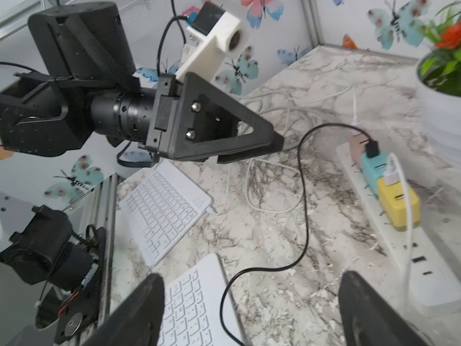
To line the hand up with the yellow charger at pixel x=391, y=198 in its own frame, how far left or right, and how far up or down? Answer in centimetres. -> right: 14.8 centimetres and down: 6.5 centimetres
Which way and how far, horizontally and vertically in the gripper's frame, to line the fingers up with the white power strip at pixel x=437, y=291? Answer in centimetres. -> right: 17.3 centimetres and down: 11.9 centimetres
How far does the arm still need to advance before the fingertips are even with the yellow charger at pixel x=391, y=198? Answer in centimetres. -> 14.0 centimetres
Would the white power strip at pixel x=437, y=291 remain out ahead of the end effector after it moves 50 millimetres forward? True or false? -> true
